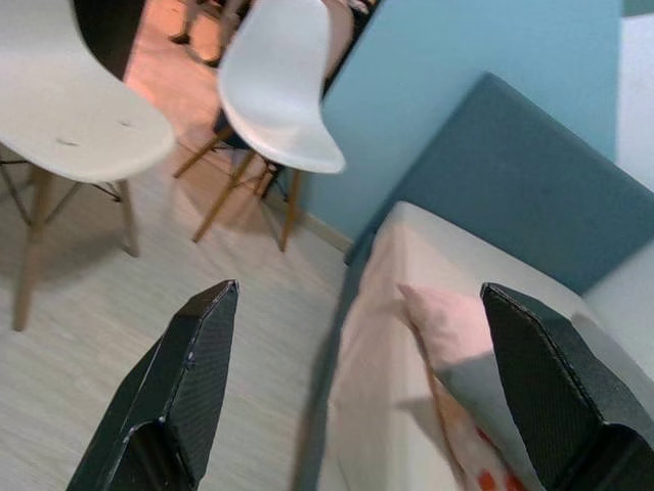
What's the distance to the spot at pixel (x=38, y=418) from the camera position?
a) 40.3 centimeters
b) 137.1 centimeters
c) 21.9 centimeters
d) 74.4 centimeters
d)
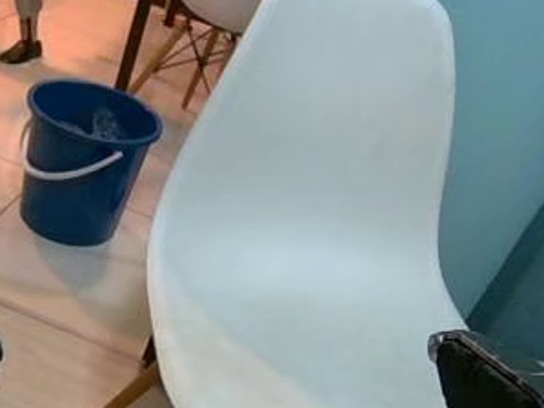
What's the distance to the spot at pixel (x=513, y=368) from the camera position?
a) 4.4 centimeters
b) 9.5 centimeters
b)
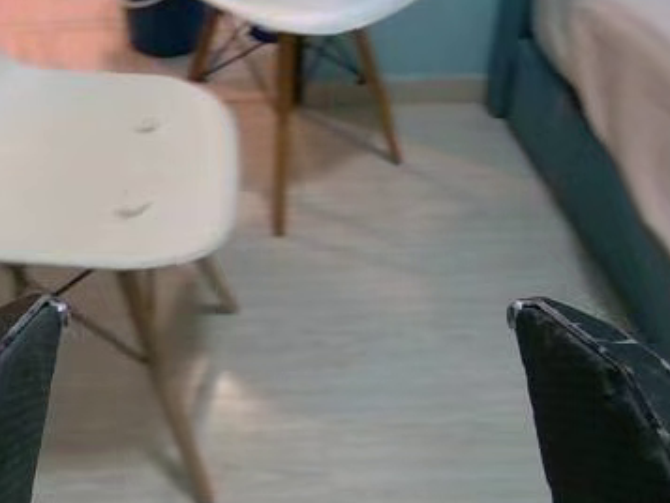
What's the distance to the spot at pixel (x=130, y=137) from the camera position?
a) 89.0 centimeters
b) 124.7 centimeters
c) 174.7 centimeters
a)
